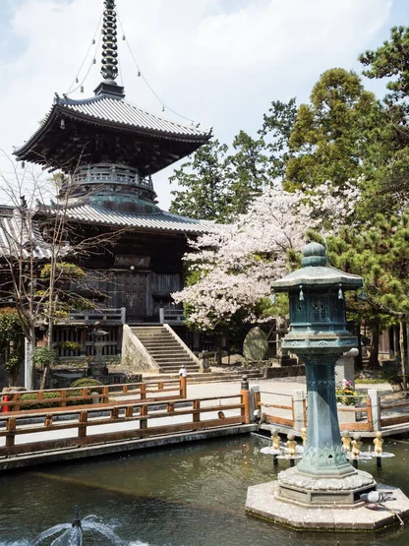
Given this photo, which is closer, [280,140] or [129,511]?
[129,511]

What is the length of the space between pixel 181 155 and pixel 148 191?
10.7 feet

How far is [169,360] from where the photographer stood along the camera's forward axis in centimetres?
2453

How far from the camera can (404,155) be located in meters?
15.1

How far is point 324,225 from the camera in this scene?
84.8 feet

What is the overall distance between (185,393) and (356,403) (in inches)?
217

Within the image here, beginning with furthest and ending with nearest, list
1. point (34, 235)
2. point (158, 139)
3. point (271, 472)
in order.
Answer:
1. point (158, 139)
2. point (34, 235)
3. point (271, 472)

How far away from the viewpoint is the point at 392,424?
13269mm

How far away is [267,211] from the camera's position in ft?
87.8

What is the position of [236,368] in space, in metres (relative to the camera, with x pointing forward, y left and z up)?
(26.25, -1.56, -4.66)

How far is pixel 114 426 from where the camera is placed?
553 inches

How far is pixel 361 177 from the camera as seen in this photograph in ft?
88.7

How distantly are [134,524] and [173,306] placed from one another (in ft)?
73.6

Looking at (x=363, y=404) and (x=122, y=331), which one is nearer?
(x=363, y=404)

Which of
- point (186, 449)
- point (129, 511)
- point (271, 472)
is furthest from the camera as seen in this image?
point (186, 449)

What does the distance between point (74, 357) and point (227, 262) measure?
347 inches

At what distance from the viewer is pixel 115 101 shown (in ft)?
114

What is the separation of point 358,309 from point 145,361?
11216mm

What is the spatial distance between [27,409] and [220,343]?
16198 millimetres

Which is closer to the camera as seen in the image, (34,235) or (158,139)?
(34,235)

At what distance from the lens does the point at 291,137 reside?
37895 mm

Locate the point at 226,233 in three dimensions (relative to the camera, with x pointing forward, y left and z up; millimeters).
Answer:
(27874, -1152, 2047)

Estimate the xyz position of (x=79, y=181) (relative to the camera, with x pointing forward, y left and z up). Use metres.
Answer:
(30.43, 7.11, 5.19)
